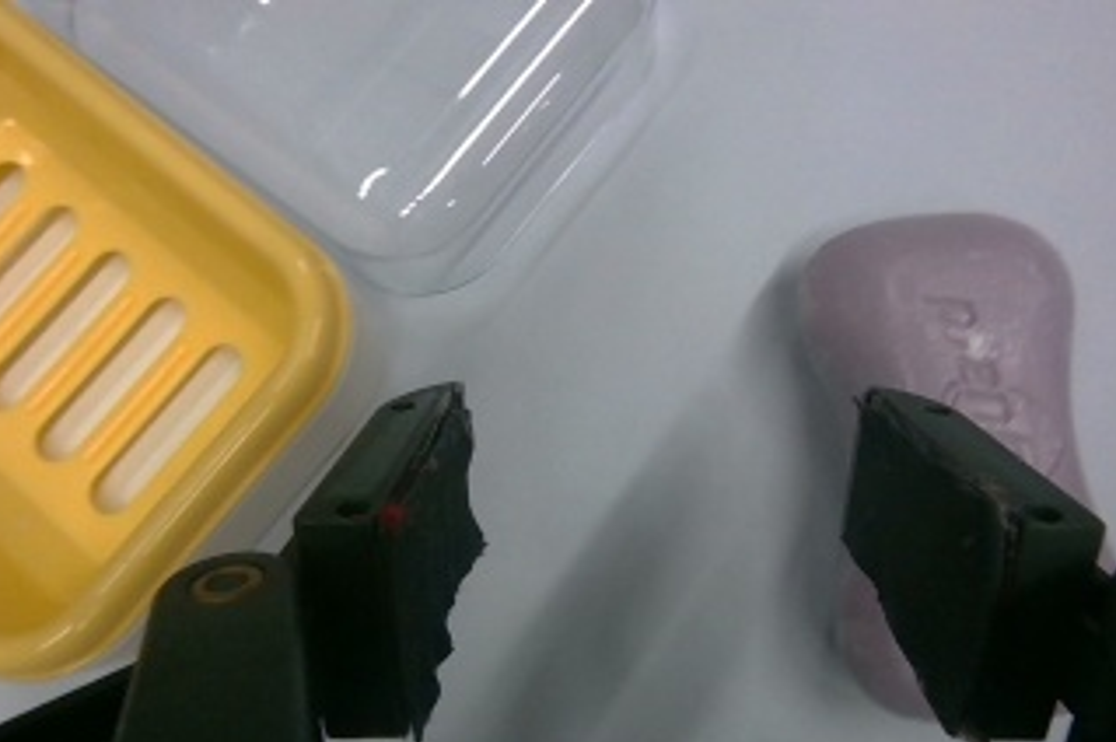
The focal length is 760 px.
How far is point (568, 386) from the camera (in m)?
0.17
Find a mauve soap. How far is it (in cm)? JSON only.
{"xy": [942, 334], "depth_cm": 13.1}
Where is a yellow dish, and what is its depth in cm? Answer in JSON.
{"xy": [40, 351], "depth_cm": 16.3}
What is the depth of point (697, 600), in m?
0.16
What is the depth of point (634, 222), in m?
0.17
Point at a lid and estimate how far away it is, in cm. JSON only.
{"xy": [379, 106], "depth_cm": 18.0}
